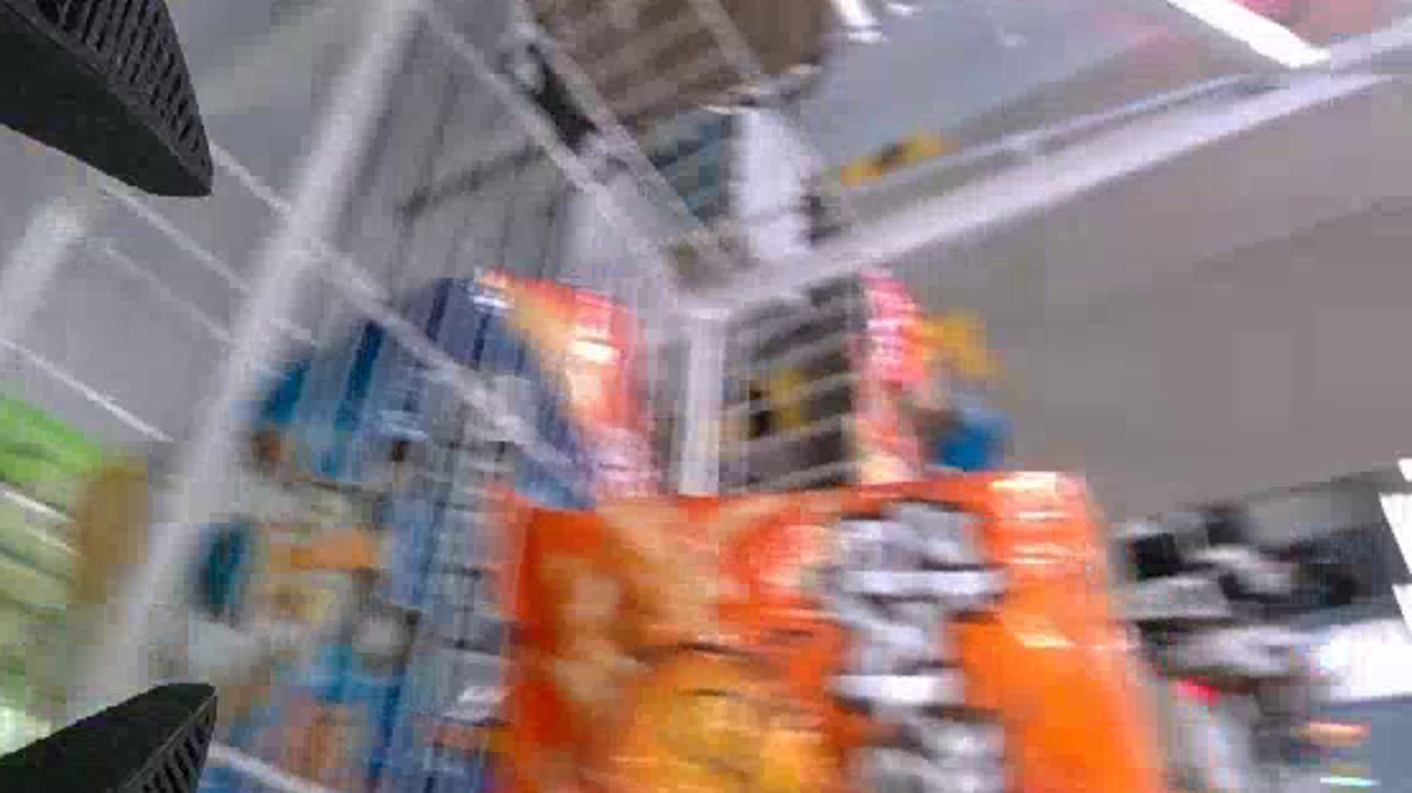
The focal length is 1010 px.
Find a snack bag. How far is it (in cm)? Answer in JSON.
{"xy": [855, 689], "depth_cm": 31.7}
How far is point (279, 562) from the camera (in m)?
0.452
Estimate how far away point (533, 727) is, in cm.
32.8
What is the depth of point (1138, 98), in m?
2.096
